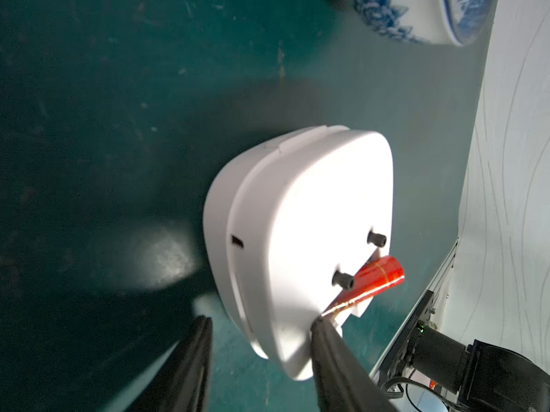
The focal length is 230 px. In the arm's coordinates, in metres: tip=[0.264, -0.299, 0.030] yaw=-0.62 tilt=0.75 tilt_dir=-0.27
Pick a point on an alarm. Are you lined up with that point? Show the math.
Alarm: pixel (299, 231)
Spot straight below the gripper: (262, 330)
Gap right in the image ≈ 0.002 m
Gap up in the image ≈ 0.043 m
Image right, in the arm's axes = (cos(yaw), sin(yaw)) = (cos(-0.62), sin(-0.62)) = (0.814, -0.581)
Image up, in the arm's axes = (-sin(yaw), cos(yaw)) = (0.581, 0.814)
Move = gap right × image right + gap up × image up = 0.002 × (0.814, -0.581) + 0.043 × (0.581, 0.814) = (0.027, 0.034) m
Target = tip + move = (0.264, -0.299) + (0.027, 0.034) = (0.291, -0.265) m
Length of the move = √(0.027² + 0.034²) = 0.043 m
Lined up (within 0.02 m)? 0.043 ≥ 0.02, so no
